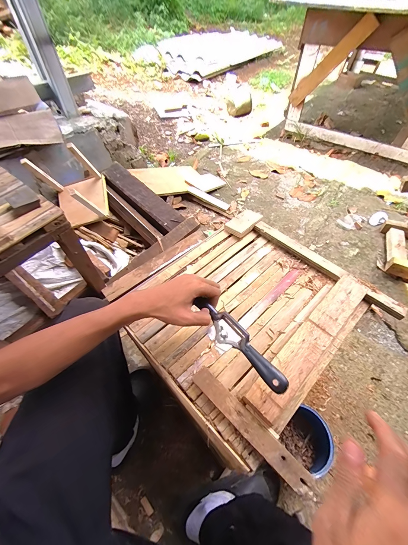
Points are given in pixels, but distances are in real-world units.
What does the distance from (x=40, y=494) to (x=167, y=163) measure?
162.7cm

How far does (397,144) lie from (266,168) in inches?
34.05

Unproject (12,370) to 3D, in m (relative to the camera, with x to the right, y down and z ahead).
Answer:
(-0.249, 0.127, 0.304)

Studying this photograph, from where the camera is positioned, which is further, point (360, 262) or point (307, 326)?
point (360, 262)

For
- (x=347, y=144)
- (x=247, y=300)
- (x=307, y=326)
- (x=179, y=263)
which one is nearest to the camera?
(x=307, y=326)

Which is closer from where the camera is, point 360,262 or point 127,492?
point 127,492

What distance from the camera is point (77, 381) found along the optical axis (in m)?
0.410

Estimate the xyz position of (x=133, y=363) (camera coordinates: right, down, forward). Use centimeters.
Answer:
(-24.3, 31.3, 80.6)

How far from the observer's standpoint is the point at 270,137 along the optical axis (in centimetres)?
180.9

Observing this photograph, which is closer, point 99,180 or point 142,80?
point 99,180

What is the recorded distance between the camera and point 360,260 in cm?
109.9

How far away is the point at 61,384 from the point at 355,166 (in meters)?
1.953

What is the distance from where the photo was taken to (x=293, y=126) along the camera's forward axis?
1782mm

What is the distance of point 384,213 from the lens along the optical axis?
4.167 ft

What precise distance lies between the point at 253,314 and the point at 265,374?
18.9 cm

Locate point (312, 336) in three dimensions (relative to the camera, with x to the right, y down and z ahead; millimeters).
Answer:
(192, 113, 417)

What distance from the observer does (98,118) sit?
1183 millimetres

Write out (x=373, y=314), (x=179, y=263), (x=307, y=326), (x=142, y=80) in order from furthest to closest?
(x=142, y=80), (x=373, y=314), (x=179, y=263), (x=307, y=326)

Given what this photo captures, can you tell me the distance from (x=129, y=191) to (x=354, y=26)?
58.58 inches

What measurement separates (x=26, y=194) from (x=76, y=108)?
2.979 ft

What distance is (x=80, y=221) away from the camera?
1.102 m

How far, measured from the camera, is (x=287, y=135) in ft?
5.918

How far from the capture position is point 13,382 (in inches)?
12.13
